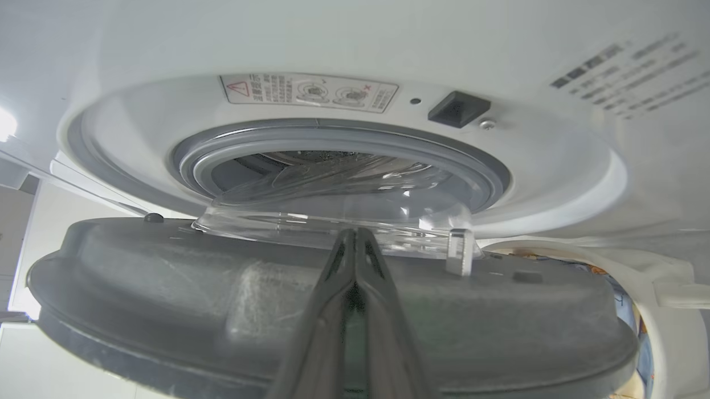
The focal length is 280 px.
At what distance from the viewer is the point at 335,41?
0.284 ft

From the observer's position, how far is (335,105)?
5.86 inches

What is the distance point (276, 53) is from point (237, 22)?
1.5 cm

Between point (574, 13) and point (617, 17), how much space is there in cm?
1.1

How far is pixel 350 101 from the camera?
14.3cm

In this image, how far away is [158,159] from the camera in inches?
9.70

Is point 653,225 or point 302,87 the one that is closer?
point 302,87

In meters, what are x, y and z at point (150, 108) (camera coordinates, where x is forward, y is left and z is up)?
(0.169, 0.126, 0.056)

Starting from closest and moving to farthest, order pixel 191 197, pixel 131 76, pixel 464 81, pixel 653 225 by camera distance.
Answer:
pixel 464 81 < pixel 131 76 < pixel 653 225 < pixel 191 197

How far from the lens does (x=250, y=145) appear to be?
0.633 ft

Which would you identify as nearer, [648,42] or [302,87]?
[648,42]

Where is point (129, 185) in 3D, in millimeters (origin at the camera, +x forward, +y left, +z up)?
(294, 241, 15)

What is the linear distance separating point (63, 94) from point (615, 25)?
23.3cm

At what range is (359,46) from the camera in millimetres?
87

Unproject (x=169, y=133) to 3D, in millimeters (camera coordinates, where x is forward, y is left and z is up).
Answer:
(200, 134, 48)

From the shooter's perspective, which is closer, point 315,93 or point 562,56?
point 562,56

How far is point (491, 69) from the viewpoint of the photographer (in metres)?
0.087

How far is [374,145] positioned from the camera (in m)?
0.176

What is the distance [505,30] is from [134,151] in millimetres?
277

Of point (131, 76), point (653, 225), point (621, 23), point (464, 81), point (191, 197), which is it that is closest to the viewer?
point (621, 23)

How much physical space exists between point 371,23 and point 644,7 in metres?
0.067

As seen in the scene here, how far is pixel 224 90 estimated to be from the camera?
143 millimetres

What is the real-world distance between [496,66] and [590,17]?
2.5cm
